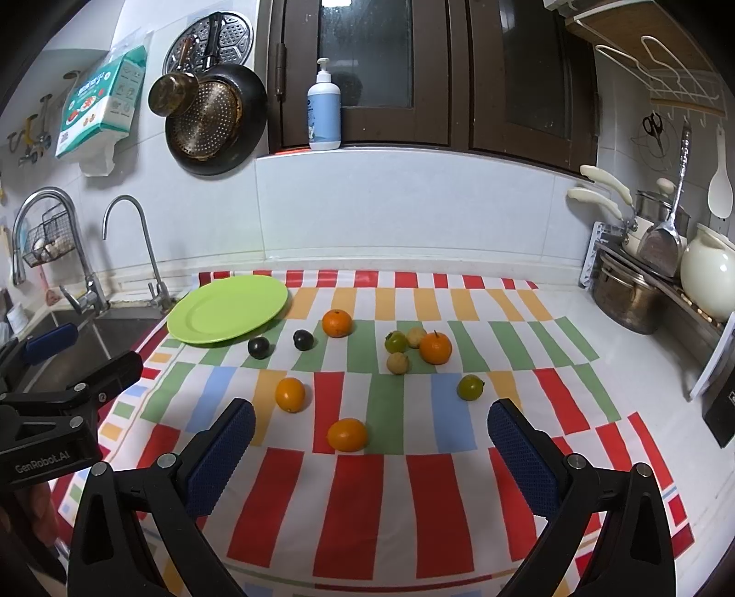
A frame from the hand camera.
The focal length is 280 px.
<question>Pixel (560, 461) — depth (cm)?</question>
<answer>about 6.2cm</answer>
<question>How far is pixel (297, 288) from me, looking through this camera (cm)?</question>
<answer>about 52.2cm</answer>
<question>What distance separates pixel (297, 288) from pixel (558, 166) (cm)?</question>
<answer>about 64.5cm</answer>
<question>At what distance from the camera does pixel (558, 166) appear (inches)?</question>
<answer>about 18.9in</answer>
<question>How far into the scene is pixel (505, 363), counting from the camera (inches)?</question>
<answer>about 13.4in</answer>
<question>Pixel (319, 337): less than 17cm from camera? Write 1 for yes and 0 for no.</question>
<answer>0</answer>
